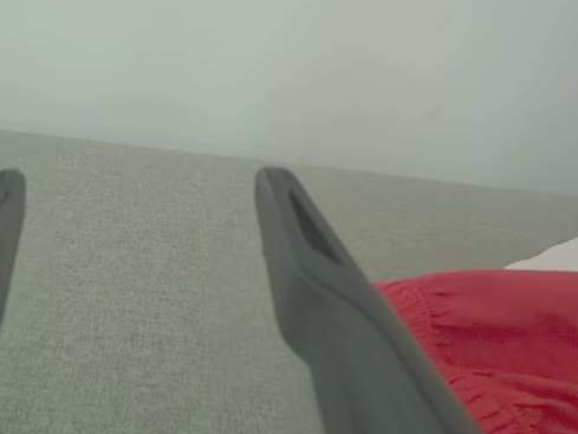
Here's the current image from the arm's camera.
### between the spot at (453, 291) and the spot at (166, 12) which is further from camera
the spot at (166, 12)

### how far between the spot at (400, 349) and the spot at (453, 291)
18.9 cm

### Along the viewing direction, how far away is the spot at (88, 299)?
27.9 cm

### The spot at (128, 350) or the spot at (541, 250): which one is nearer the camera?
the spot at (128, 350)

